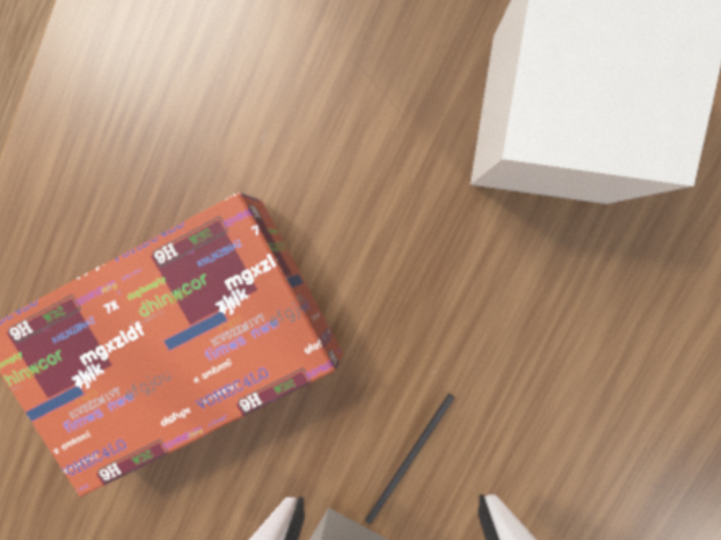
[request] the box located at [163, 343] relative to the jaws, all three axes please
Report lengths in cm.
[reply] left 7, then up 5, then forward 2
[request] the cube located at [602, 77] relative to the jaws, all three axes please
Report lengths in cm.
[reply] right 5, then up 12, then back 0
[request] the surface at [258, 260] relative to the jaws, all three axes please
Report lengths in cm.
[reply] left 4, then up 7, then forward 2
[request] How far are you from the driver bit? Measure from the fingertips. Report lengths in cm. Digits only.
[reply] 4
